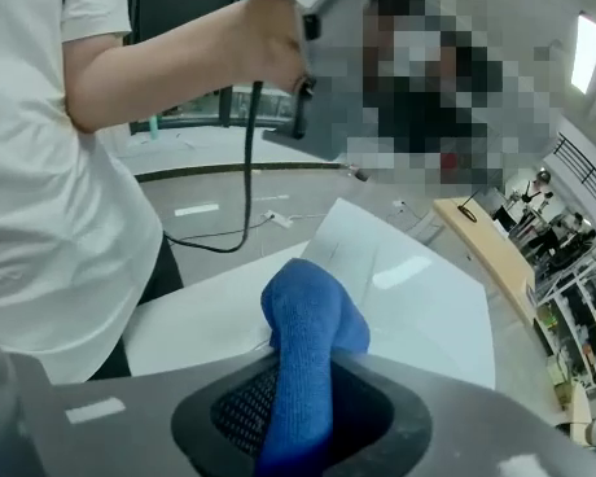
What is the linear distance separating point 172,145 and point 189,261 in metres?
1.127

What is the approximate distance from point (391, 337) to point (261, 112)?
2422 mm

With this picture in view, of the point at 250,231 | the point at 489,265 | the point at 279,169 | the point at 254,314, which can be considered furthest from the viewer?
the point at 279,169

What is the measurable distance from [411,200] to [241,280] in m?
2.784

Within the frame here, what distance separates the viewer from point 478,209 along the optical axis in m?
1.293

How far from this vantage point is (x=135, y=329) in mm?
290

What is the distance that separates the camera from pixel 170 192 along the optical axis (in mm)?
1574

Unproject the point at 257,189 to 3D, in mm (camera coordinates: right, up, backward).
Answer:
(-390, 465, -1827)

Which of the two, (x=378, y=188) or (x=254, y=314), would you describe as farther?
(x=378, y=188)

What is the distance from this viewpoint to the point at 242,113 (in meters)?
1.894

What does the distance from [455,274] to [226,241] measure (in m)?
1.378

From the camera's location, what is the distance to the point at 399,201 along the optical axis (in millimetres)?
2374

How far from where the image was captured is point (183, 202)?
1.532 metres

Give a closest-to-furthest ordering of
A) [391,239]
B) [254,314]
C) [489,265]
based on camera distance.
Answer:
[391,239] < [254,314] < [489,265]

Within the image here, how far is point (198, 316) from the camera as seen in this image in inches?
13.41

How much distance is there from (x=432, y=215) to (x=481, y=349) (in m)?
1.161

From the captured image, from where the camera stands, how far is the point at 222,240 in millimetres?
1384

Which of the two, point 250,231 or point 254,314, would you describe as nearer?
point 254,314

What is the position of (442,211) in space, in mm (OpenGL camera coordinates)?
(886, 176, -1022)

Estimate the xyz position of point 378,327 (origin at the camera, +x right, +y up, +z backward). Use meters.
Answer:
(0.074, -0.081, -0.159)

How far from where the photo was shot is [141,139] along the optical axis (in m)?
1.446

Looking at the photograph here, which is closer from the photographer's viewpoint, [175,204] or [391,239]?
[391,239]

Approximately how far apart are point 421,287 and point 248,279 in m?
0.337
